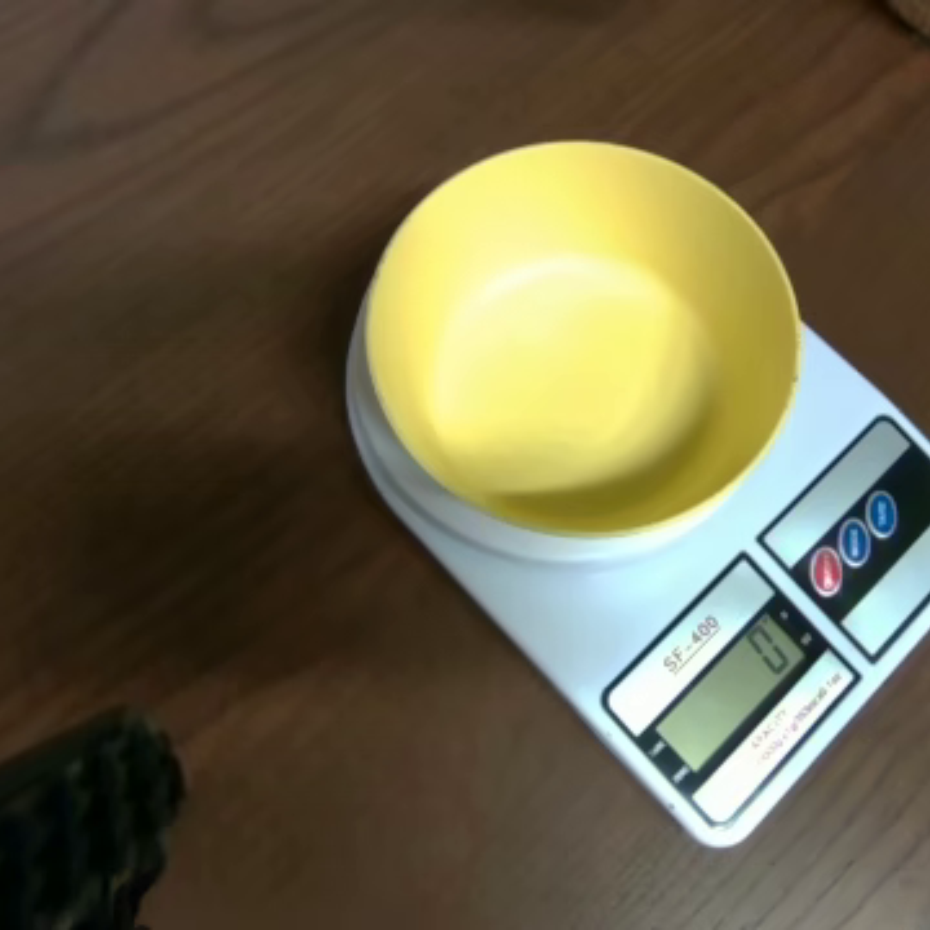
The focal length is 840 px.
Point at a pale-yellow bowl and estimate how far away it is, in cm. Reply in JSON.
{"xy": [587, 334], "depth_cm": 28.2}
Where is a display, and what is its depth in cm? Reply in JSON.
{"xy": [760, 660], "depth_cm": 26.8}
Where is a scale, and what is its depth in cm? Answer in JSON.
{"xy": [719, 629], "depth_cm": 26.9}
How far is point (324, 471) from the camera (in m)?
0.30
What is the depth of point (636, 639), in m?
0.27
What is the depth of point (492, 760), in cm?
27.0
